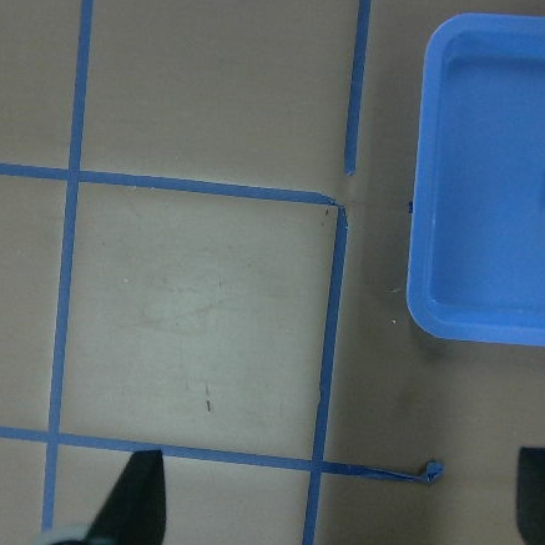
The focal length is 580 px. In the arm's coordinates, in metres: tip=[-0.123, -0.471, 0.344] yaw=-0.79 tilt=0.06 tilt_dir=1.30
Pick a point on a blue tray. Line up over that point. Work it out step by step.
Blue tray: at (535, 102)
Where the gripper would land: (325, 291)
Error right in the image: about 0.181 m
Error up in the image: about 0.161 m
Image right, in the arm's axes = (cos(yaw), sin(yaw)) = (cos(-0.79), sin(-0.79)) = (0.704, -0.710)
Image up, in the arm's axes = (-sin(yaw), cos(yaw)) = (0.710, 0.704)
Move = error right * image right + error up * image up = 0.181 * (0.704, -0.710) + 0.161 * (0.710, 0.704) = (0.242, -0.015) m
New position = tip + move = (-0.123, -0.471) + (0.242, -0.015) = (0.119, -0.486) m
Length of the move = sqrt(0.242^2 + (-0.015)^2) = 0.242 m
Lined up already (within 0.02 m)? 0.242 >= 0.02, so no
